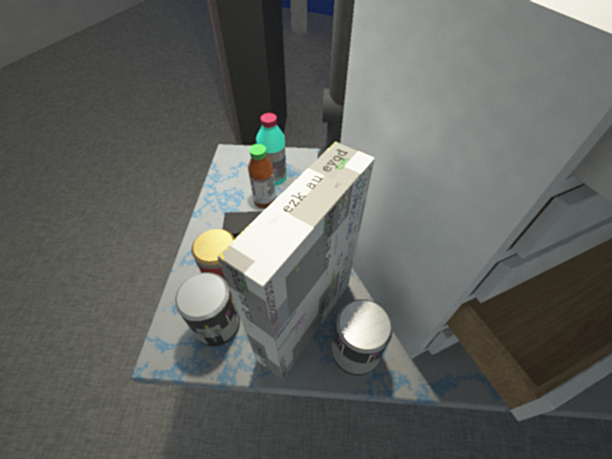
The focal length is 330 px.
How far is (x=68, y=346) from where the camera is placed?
1296 millimetres

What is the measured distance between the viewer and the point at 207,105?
2358 millimetres

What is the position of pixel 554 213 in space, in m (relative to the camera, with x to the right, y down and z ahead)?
(0.188, -0.012, 0.250)

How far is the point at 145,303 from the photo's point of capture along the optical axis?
4.623 feet

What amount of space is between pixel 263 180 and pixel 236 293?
35.5 cm

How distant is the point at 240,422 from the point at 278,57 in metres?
1.695

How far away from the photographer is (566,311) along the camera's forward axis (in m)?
0.445

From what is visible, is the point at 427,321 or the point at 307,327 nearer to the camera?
the point at 427,321

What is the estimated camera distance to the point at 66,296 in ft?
4.686

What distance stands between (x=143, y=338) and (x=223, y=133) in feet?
4.458

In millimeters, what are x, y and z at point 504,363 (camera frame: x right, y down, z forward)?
(216, 146, 359)

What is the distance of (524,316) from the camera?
0.441 meters

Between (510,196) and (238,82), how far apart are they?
1.498 metres

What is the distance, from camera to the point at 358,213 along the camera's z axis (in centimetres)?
41.6

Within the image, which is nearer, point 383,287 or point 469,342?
point 469,342

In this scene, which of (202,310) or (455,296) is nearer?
(455,296)

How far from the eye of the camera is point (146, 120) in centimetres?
224.8
